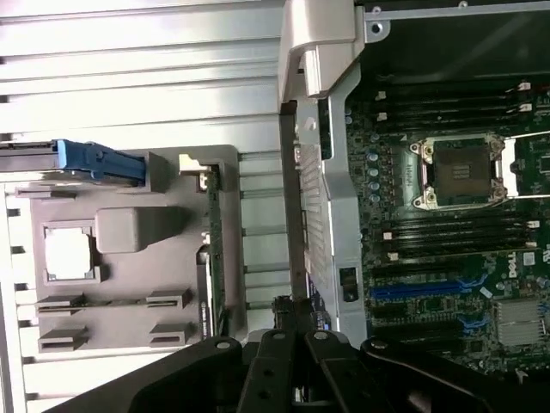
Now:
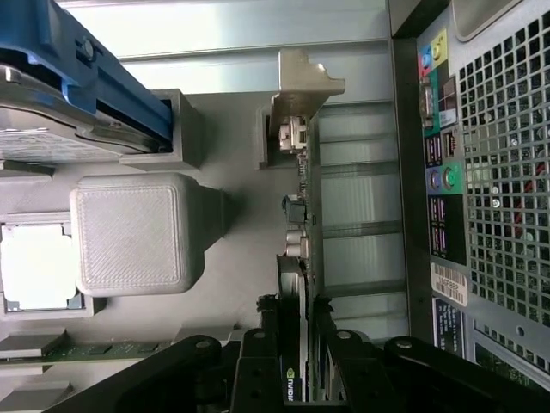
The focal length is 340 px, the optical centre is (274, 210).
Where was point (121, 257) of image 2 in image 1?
[113, 237]
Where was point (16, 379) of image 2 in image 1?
[54, 320]
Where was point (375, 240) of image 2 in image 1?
[275, 237]
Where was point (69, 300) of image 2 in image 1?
[86, 273]
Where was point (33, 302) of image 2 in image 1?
[64, 274]
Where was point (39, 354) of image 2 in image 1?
[68, 304]
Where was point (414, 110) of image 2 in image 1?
[292, 158]
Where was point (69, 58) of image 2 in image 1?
[93, 163]
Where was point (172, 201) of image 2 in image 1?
[131, 217]
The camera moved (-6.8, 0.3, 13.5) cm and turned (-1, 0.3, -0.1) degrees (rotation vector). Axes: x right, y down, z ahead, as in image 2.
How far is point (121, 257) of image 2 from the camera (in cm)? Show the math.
In image 1: (113, 237)
Lens distortion: small
Corrected for the turn = (113, 237) rotated by (1, -0.3, 0.1) degrees = (111, 231)
Shift in y = 231 - 257 = -26 px
Pixels from centre = 231 - 210 = 21 px
Depth = (focal length * move down - pixels from centre * move ahead) / shift = (340 * 0.3 - 21 * 13.5) / (-26) = (102 - 283.5) / (-26) = -181.5 / (-26) = 7.0 cm
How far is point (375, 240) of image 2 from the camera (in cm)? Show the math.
In image 1: (275, 237)
Lens distortion: small
Corrected for the turn = (275, 237) rotated by (1, -0.3, 0.1) degrees = (273, 231)
Shift in x = 273 - 375 = -102 px
Pixels from centre = 273 - 274 = -1 px
Depth = (focal length * move right - pixels from centre * move ahead) / shift = (340 * (-6.8) - (-1) * 13.5) / (-102) = (-2312 - (-13.5)) / (-102) = -2298.5 / (-102) = 22.5 cm
